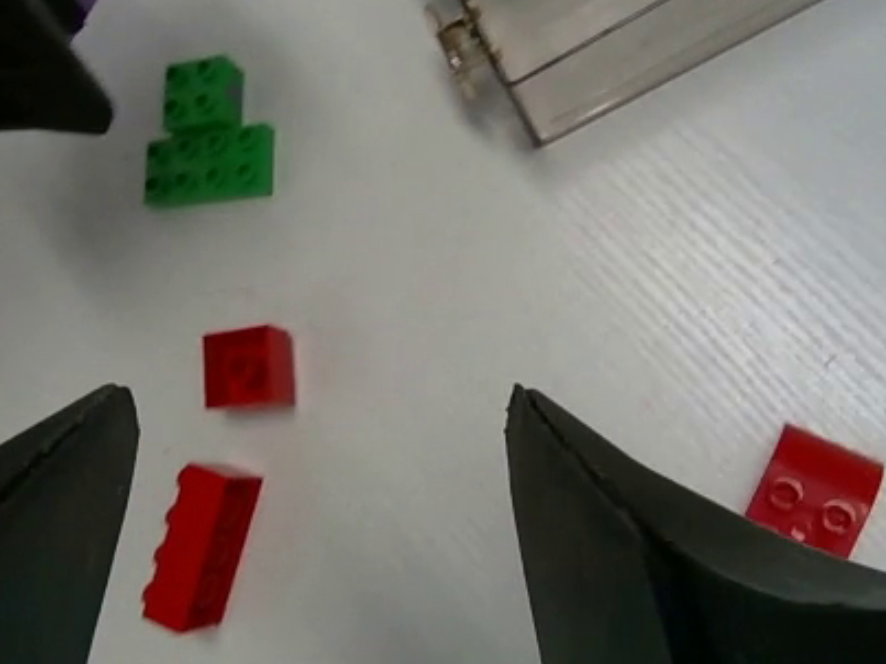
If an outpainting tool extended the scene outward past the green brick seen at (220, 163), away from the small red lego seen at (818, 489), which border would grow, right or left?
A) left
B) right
A
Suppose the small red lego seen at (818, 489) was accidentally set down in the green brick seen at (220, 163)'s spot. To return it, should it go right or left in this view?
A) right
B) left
A
